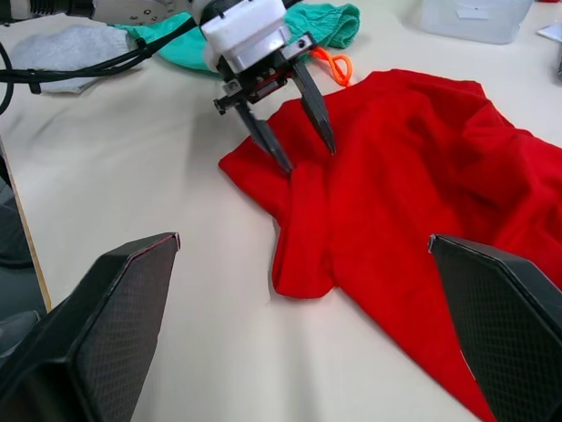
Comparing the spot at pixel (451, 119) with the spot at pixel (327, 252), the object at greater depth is the spot at pixel (451, 119).
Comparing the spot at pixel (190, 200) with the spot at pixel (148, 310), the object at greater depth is the spot at pixel (190, 200).
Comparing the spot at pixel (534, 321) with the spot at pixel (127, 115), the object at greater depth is the spot at pixel (127, 115).
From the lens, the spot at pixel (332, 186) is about 27.2 cm away.
